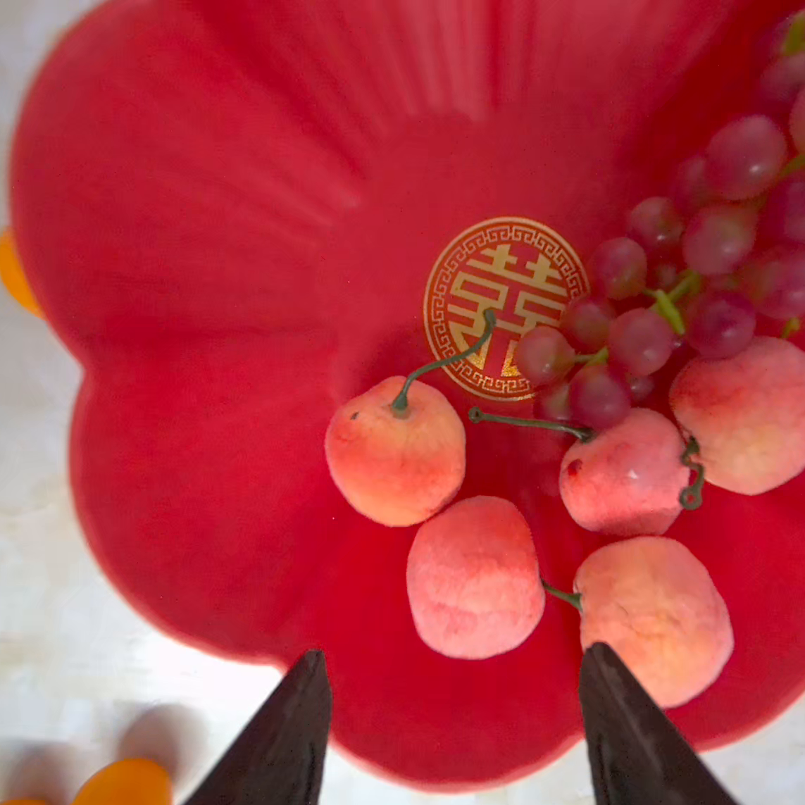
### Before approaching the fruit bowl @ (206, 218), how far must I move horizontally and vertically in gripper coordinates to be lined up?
The gripper should go 7.0 cm left and 7.0 cm up.

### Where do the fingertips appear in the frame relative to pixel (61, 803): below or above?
In the frame, the fingertips are above pixel (61, 803).

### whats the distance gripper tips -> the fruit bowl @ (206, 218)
13.0 cm, roughly.

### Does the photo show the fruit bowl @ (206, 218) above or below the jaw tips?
The fruit bowl @ (206, 218) appears above the jaw tips in the photo.

